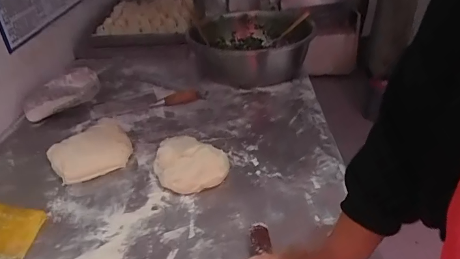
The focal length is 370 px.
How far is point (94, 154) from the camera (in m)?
0.756
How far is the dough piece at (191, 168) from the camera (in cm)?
74.4
